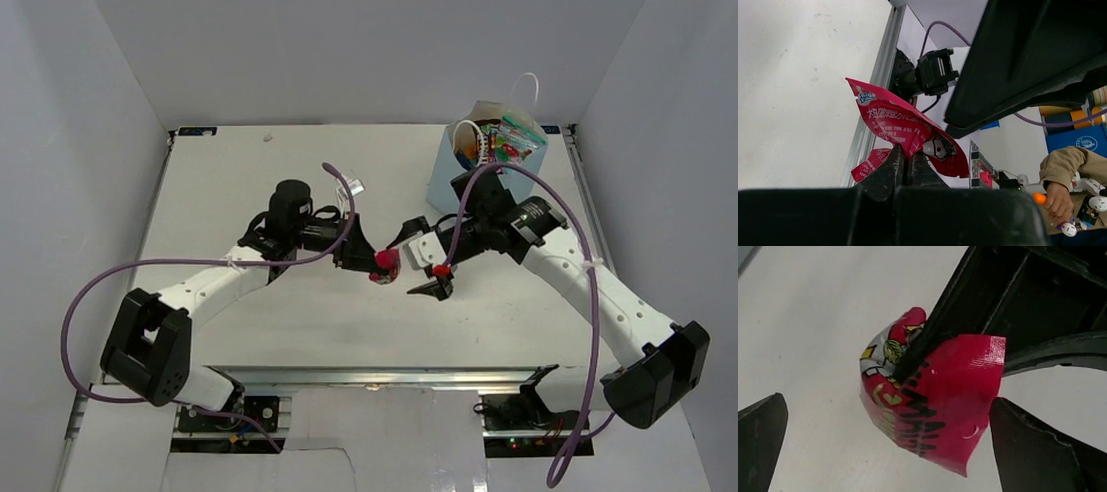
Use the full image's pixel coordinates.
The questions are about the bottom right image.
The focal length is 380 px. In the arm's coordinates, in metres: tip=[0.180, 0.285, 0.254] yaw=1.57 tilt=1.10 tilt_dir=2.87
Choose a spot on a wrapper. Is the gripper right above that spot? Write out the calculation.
Wrapper: pixel (931, 392)
Going straight down, the gripper lands at: (873, 407)
Error right in the image: about 0.018 m
Error up in the image: about 0.006 m
Image right, in the arm's axes = (cos(yaw), sin(yaw)) = (cos(1.57), sin(1.57)) = (0.001, 1.000)
Image up, in the arm's axes = (-sin(yaw), cos(yaw)) = (-1.000, 0.001)
Move = error right * image right + error up * image up = 0.018 * (0.001, 1.000) + 0.006 * (-1.000, 0.001) = (-0.006, 0.018) m
New position = tip + move = (0.180, 0.285) + (-0.006, 0.018) = (0.174, 0.303) m
Distance to move = sqrt((-0.006)^2 + 0.018^2) = 0.019 m
Lined up (within 0.02 m)? 0.019 < 0.02, so yes
